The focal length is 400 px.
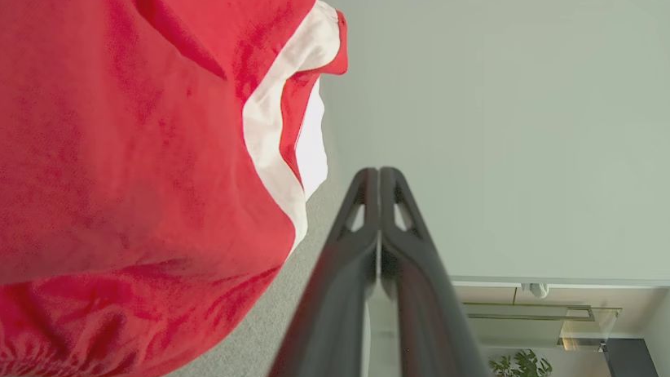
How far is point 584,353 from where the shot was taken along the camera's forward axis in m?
3.741

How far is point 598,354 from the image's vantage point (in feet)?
11.991

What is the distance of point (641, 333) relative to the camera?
11.597ft

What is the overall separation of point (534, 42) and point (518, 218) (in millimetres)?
398

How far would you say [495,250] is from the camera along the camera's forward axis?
941 millimetres

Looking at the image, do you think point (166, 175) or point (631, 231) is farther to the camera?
point (631, 231)

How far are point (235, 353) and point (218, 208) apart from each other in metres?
0.157

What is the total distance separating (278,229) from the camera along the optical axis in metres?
0.163

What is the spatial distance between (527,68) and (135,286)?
2.272ft

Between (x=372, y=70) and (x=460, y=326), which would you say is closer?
(x=460, y=326)

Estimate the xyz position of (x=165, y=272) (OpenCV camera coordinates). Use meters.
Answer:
(-0.053, 0.026, 0.133)

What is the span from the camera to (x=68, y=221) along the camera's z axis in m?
0.084

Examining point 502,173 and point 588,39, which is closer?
point 588,39

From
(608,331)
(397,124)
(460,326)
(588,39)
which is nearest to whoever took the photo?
(460,326)

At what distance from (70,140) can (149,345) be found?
0.083 m

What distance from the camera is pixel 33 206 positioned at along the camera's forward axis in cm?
7.9

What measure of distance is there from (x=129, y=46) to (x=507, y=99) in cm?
70.4

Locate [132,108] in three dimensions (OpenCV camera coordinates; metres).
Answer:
(-0.051, -0.020, 0.102)

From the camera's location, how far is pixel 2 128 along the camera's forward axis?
0.240 ft

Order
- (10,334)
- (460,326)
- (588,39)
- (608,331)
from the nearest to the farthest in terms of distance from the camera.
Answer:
(460,326)
(10,334)
(588,39)
(608,331)

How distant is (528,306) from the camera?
3638mm

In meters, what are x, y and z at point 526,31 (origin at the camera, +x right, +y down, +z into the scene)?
(0.311, -0.255, 0.613)

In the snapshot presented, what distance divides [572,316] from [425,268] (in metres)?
4.283
